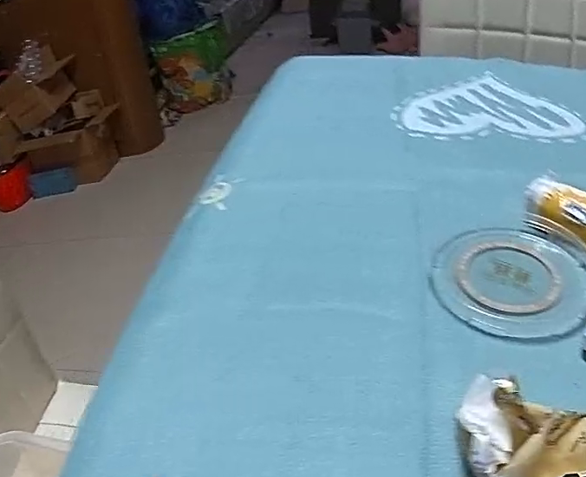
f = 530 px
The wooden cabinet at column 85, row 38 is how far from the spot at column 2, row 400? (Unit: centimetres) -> 182.8
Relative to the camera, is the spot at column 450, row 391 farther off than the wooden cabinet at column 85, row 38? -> No
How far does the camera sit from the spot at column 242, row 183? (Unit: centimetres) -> 35.9
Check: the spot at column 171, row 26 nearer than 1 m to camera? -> No
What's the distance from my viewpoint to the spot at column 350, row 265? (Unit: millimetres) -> 274
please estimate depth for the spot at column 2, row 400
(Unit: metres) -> 0.539
